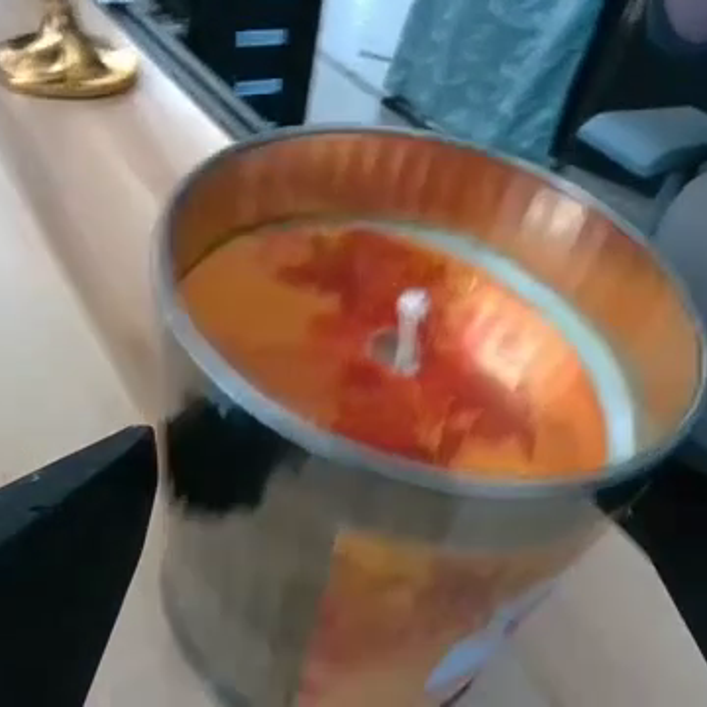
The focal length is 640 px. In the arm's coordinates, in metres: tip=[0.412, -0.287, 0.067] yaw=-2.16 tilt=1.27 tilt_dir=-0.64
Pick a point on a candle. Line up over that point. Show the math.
Candle: at (425, 401)
Spot straight below the gripper: (393, 469)
Offset right in the picture ≈ 0.004 m
Offset up in the picture ≈ 0.007 m
Picture right, in the arm's axes = (cos(yaw), sin(yaw)) = (cos(-2.16), sin(-2.16)) = (-0.556, -0.831)
Picture up, in the arm's axes = (-sin(yaw), cos(yaw)) = (0.831, -0.556)
Move = offset right × picture right + offset up × picture up = 0.004 × (-0.556, -0.831) + 0.007 × (0.831, -0.556) = (0.004, -0.007) m
New position = tip + move = (0.412, -0.287) + (0.004, -0.007) = (0.416, -0.294) m
Length of the move = √(0.004² + (-0.007)²) = 0.008 m
Lined up before the move (within 0.02 m)? 0.008 < 0.02, so yes
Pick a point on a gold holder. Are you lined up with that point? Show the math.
Gold holder: at (67, 57)
Spot straight below the gripper: (393, 469)
Offset right in the picture ≈ -0.136 m
Offset up in the picture ≈ 0.242 m
Picture right, in the arm's axes = (cos(yaw), sin(yaw)) = (cos(-2.16), sin(-2.16)) = (-0.556, -0.831)
Picture up, in the arm's axes = (-sin(yaw), cos(yaw)) = (0.831, -0.556)
Move = offset right × picture right + offset up × picture up = -0.136 × (-0.556, -0.831) + 0.242 × (0.831, -0.556) = (0.277, -0.022) m
New position = tip + move = (0.412, -0.287) + (0.277, -0.022) = (0.689, -0.309) m
Length of the move = √(0.277² + (-0.022)²) = 0.278 m
Lined up (within 0.02 m)? 0.278 ≥ 0.02, so no
